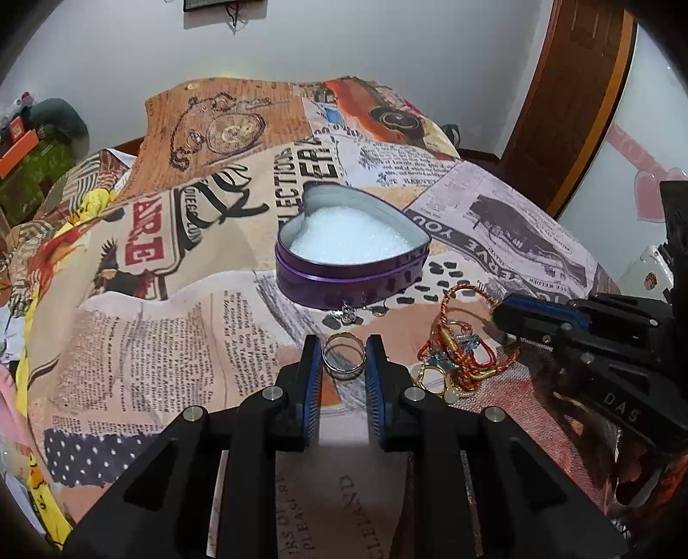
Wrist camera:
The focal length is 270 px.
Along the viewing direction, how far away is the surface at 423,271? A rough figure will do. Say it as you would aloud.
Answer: one hundred ninety-seven millimetres
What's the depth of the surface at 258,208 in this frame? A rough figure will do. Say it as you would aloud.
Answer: two hundred twenty-three millimetres
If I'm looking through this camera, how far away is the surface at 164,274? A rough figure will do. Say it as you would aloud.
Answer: one hundred eighty millimetres
